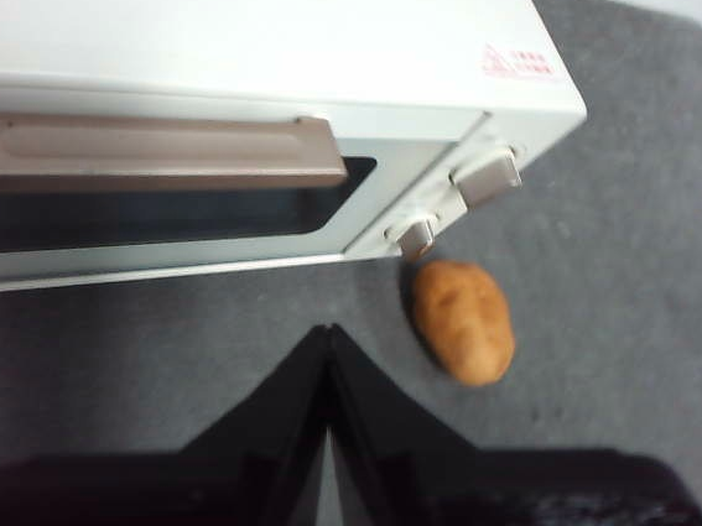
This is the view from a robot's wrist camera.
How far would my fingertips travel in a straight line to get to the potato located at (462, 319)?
approximately 29.2 cm
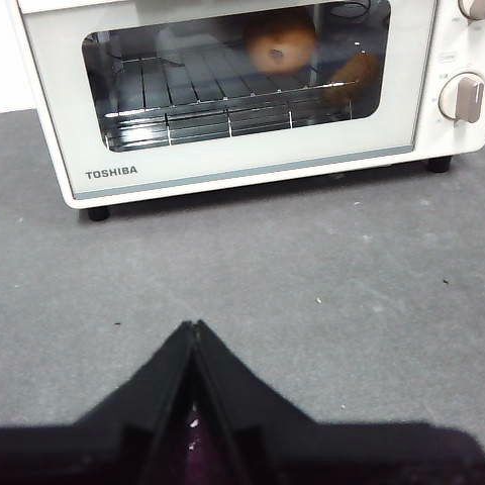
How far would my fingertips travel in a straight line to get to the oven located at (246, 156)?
approximately 28.4 cm
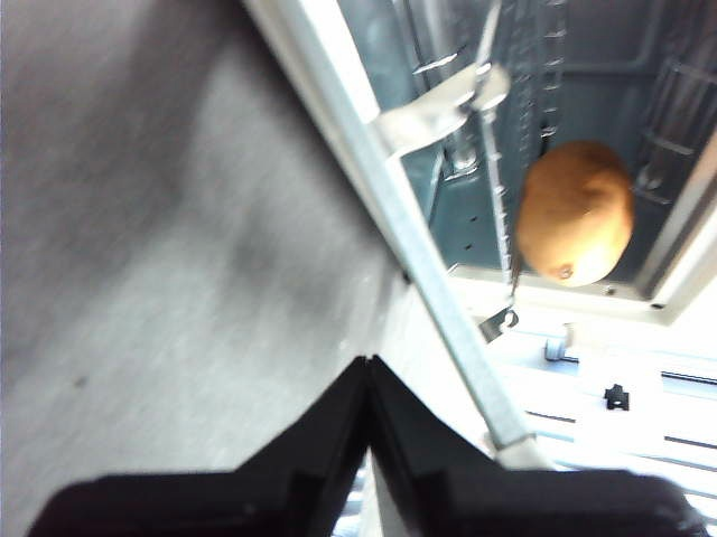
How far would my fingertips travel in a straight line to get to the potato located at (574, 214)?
approximately 17.9 cm
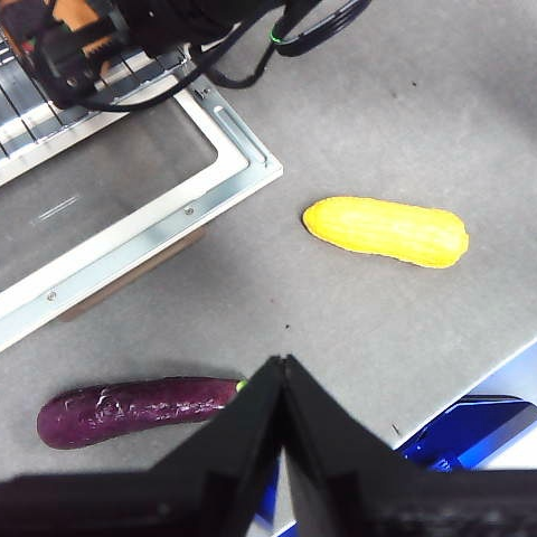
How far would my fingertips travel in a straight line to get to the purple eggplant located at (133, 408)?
approximately 27.2 cm
